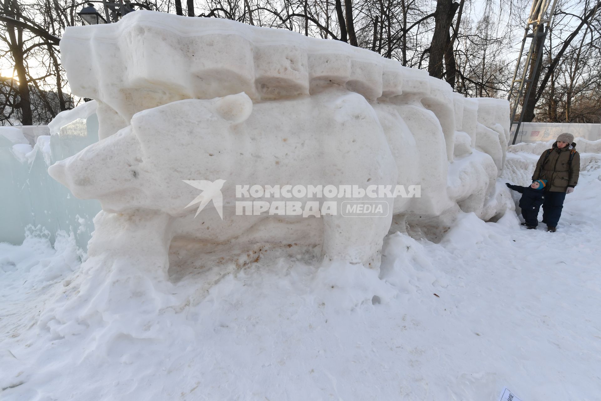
How far is the snow sculpture of polar bear seen at [270, 134] from me, looking through this camera?
[A] 3.27 m [B] 1.32 m [C] 2.08 m
-> [A] 3.27 m
How far is the surface at [279, 171] from me, looking through this camera?
[A] 3.31 m [B] 1.90 m
-> [A] 3.31 m
How far is the surface at [185, 332] from me, looking through this camera?
[A] 2.73 m [B] 1.69 m [C] 4.40 m
-> [A] 2.73 m
How far is the surface at [124, 275] from me, looking through this camera?
[A] 4.62 m [B] 2.98 m
-> [B] 2.98 m
How far is the surface at [591, 331] from me, looking through this camera?
[A] 12.23 m [B] 6.11 m [C] 3.05 m [D] 1.52 m
-> [C] 3.05 m
Please compute the straight-line distance between the snow sculpture of polar bear seen at [270, 134] and the surface at [185, 332].
[A] 1.78 m [B] 1.13 m
-> [A] 1.78 m
Measure the surface at [279, 171] to the surface at [124, 275], straight line.
[A] 0.73 m [B] 7.30 m [C] 1.57 m [D] 3.38 m
-> [C] 1.57 m
